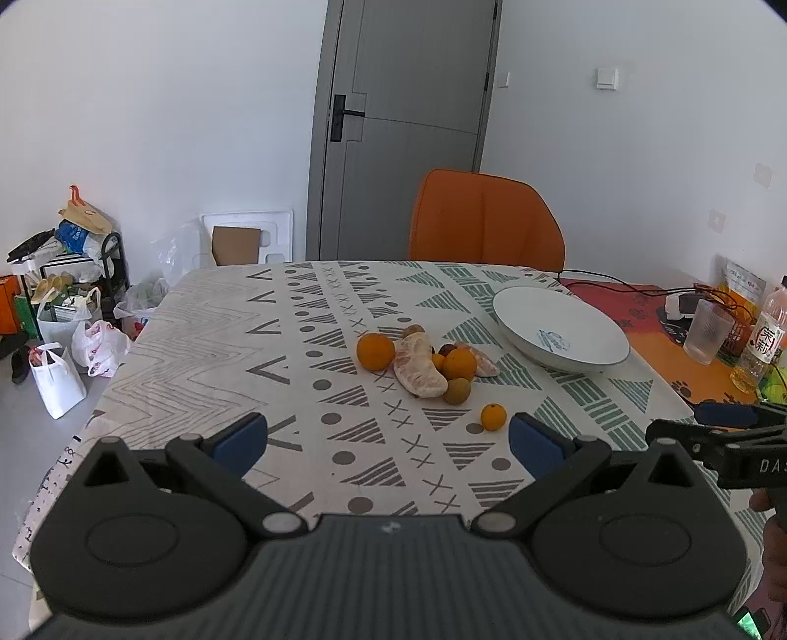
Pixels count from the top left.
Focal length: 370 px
1. Which is further off, the plate at pixel (553, 327) or the orange fruit at pixel (375, 349)? Format: JSON
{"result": "plate"}
2. More than 7.9 cm wide: is that true of the orange fruit at pixel (375, 349)? Format: JSON
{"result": false}
